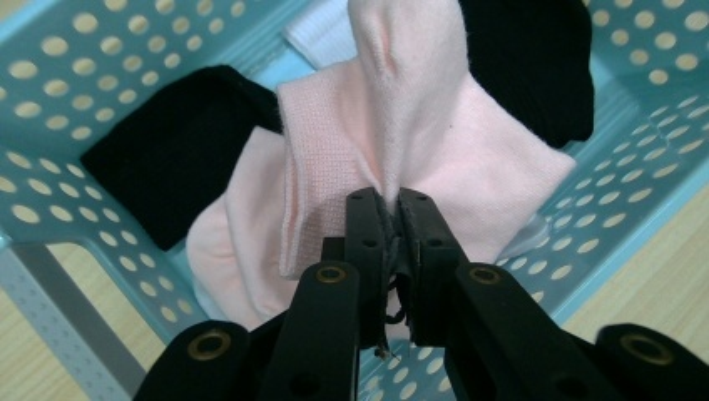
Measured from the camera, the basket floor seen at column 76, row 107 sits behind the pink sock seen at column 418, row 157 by 50 millimeters.
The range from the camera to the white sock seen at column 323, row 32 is 210 millimeters.
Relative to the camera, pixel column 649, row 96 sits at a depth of 208 millimeters.
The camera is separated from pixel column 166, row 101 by 199 millimeters.
